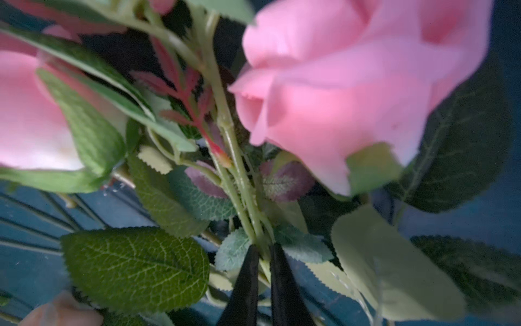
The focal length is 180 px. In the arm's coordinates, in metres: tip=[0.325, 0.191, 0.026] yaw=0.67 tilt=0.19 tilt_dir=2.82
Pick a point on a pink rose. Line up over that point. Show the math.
Pink rose: pixel (49, 137)
Where the gripper would land: (269, 260)
Error right in the picture: about -0.069 m
Error up in the picture: about 0.065 m
Picture right, in the arm's axes = (cos(yaw), sin(yaw)) = (cos(0.67), sin(0.67)) = (0.784, 0.621)
Picture up, in the arm's axes = (-sin(yaw), cos(yaw)) = (-0.621, 0.784)
Move = error right * picture right + error up * picture up = -0.069 * (0.784, 0.621) + 0.065 * (-0.621, 0.784) = (-0.094, 0.008) m
Goal = tip + move = (0.325, 0.191) + (-0.094, 0.008) = (0.231, 0.199) m
Distance to move = sqrt((-0.094)^2 + 0.008^2) = 0.094 m
Already lined up (within 0.02 m)? 0.094 >= 0.02, so no
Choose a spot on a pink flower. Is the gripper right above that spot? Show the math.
Pink flower: pixel (60, 313)
Where the gripper would land: (269, 260)
Error right in the picture: about -0.153 m
Error up in the picture: about -0.068 m
Picture right, in the arm's axes = (cos(yaw), sin(yaw)) = (cos(0.67), sin(0.67)) = (0.784, 0.621)
Picture up, in the arm's axes = (-sin(yaw), cos(yaw)) = (-0.621, 0.784)
Move = error right * picture right + error up * picture up = -0.153 * (0.784, 0.621) + (-0.068) * (-0.621, 0.784) = (-0.078, -0.148) m
Goal = tip + move = (0.325, 0.191) + (-0.078, -0.148) = (0.247, 0.043) m
Distance to move = sqrt((-0.078)^2 + (-0.148)^2) = 0.167 m
Lined up (within 0.02 m)? 0.167 >= 0.02, so no
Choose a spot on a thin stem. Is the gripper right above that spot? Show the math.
Thin stem: pixel (55, 220)
Where the gripper would land: (269, 260)
Error right in the picture: about -0.149 m
Error up in the picture: about -0.001 m
Picture right, in the arm's axes = (cos(yaw), sin(yaw)) = (cos(0.67), sin(0.67)) = (0.784, 0.621)
Picture up, in the arm's axes = (-sin(yaw), cos(yaw)) = (-0.621, 0.784)
Move = error right * picture right + error up * picture up = -0.149 * (0.784, 0.621) + (-0.001) * (-0.621, 0.784) = (-0.116, -0.093) m
Goal = tip + move = (0.325, 0.191) + (-0.116, -0.093) = (0.209, 0.098) m
Distance to move = sqrt((-0.116)^2 + (-0.093)^2) = 0.149 m
Lined up (within 0.02 m)? 0.149 >= 0.02, so no
